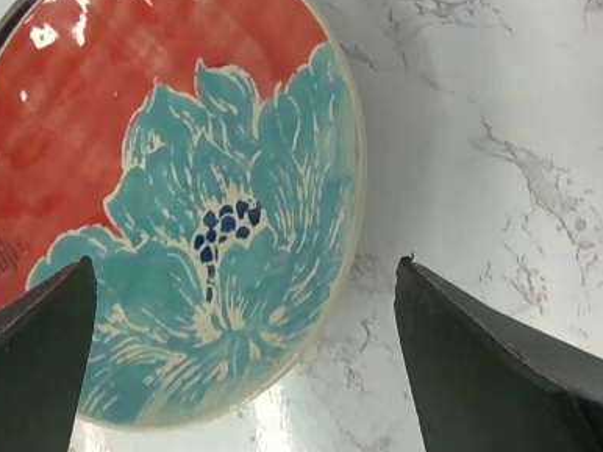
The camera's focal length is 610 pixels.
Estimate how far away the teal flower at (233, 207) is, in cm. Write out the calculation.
Physical span ≈ 18.5 cm
Opposite edges: (93, 418), (335, 56)
Span in pixels = √((335 - 93)² + (418 - 56)²) = 435 px
Depth = focal length · physical span / span in pixels = 610 · 18.5 / 435 = 25.9 cm
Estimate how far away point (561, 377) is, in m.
0.078
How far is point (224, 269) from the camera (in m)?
0.264
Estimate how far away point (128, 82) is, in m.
0.295
